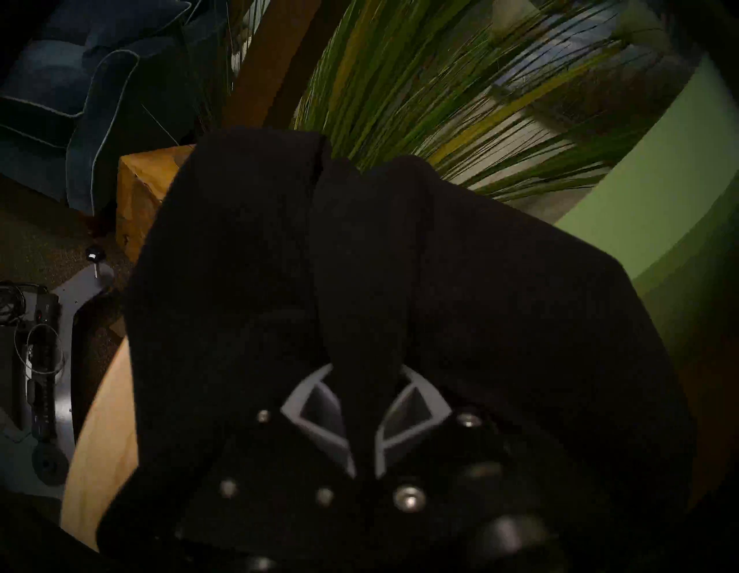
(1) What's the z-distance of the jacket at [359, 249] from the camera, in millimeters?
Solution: About 108 millimeters from the camera.
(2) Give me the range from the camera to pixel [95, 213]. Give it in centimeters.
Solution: Close to 73.5 centimeters.
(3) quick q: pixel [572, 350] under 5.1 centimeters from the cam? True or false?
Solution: False
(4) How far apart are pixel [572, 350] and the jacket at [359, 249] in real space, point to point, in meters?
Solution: About 0.086 meters.
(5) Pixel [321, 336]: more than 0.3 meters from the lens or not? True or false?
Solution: False
